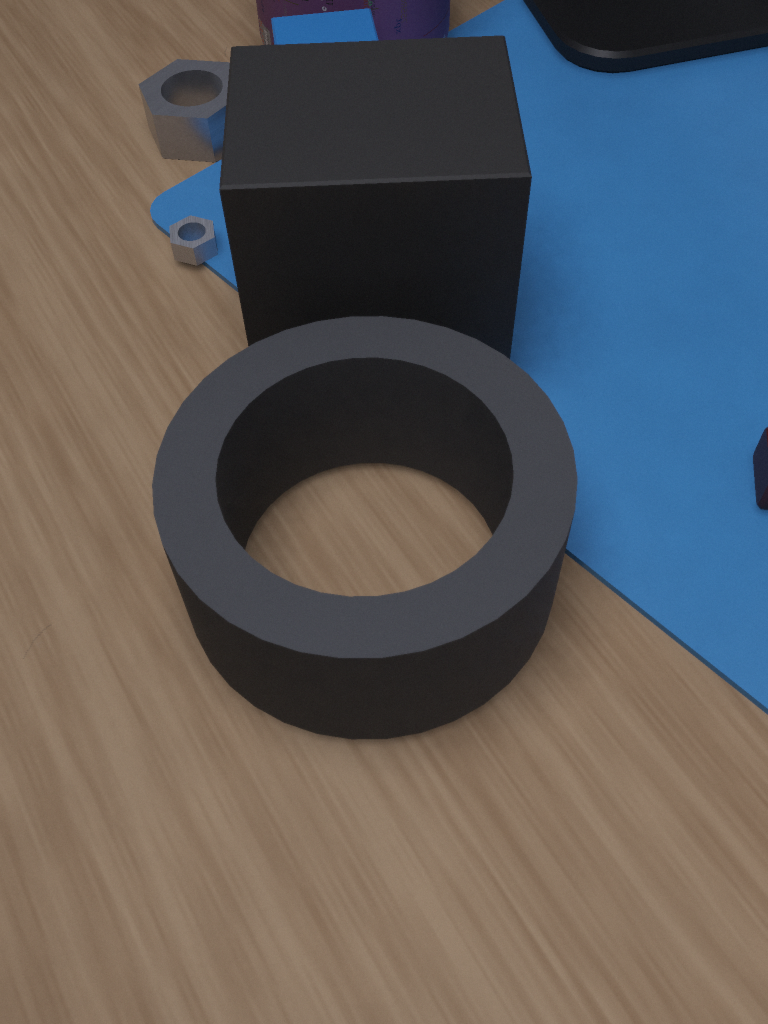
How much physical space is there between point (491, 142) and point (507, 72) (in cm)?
3.3

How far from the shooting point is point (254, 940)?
9.52 inches

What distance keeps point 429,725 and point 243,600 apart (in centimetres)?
6.4

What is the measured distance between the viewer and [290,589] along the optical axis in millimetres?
238

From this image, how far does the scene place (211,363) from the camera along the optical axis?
0.35 meters

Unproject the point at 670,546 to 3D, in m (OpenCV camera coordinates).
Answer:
(0.085, 0.010, 0.299)

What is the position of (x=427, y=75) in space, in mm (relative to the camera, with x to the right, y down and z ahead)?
(12, -125, 288)

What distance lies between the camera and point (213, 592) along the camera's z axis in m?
0.24

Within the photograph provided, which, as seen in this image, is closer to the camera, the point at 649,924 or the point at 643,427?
the point at 649,924

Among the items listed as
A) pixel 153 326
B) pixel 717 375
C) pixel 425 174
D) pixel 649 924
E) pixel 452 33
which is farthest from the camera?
pixel 452 33

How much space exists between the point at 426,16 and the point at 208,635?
292 millimetres

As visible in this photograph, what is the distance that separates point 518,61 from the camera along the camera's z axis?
1.452 feet

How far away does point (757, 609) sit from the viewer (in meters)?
0.29

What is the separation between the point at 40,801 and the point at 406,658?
4.25 inches

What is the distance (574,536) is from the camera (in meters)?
0.30

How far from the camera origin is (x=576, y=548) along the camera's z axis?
0.983 ft

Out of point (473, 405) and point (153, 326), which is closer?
point (473, 405)

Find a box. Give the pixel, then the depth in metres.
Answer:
[376, 184], 0.263 metres
